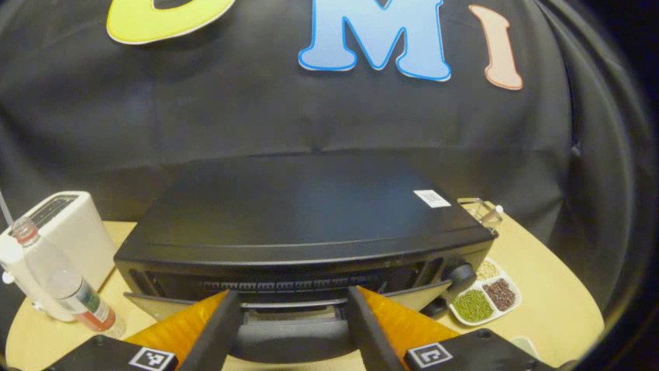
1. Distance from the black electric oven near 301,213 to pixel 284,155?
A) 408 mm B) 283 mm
B
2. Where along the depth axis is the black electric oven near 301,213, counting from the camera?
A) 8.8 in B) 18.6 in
A
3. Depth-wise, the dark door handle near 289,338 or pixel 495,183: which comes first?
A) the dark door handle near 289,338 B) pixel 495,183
A
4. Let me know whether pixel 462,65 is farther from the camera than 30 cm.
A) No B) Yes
B
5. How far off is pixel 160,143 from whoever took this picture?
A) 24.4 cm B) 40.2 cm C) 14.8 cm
B
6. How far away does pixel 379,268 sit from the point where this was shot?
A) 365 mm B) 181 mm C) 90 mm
B
